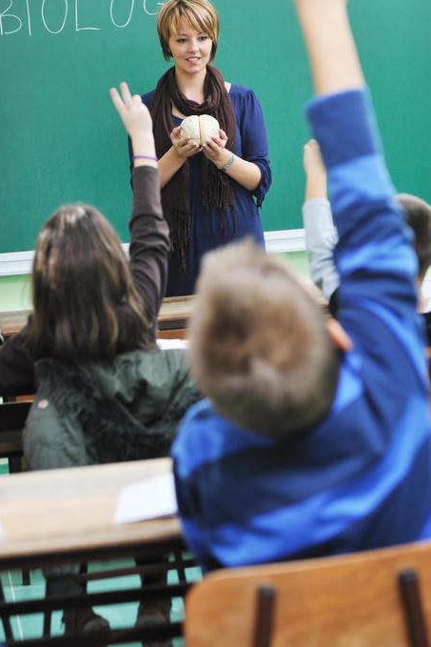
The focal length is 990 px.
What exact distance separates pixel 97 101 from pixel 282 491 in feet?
12.5

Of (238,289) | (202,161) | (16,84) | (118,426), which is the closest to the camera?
(238,289)

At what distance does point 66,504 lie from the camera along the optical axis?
64.6 inches

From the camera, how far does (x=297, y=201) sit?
194 inches

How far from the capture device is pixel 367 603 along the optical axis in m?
1.17

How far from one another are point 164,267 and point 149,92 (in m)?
1.57

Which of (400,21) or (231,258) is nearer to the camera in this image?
(231,258)

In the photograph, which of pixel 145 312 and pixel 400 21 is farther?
pixel 400 21

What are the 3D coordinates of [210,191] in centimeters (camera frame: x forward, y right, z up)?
(378, -2, 51)

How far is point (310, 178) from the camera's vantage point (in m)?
2.51

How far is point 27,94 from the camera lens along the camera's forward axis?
15.1 feet

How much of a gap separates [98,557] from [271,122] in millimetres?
3641

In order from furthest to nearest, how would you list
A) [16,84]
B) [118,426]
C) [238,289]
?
1. [16,84]
2. [118,426]
3. [238,289]

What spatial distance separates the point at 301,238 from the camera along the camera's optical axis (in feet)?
16.1

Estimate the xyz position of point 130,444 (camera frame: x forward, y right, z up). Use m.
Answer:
(2.27, -0.19, -0.28)

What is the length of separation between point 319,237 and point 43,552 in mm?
1410

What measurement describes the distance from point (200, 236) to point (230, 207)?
0.54 ft

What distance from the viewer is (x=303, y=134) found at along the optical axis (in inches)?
191

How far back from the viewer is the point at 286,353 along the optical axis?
106cm

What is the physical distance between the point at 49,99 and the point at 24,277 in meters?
0.86

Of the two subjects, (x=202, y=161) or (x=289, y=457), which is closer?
(x=289, y=457)

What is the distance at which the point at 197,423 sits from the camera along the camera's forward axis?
48.1 inches

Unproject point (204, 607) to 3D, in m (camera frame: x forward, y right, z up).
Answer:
(1.14, -0.01, -0.32)
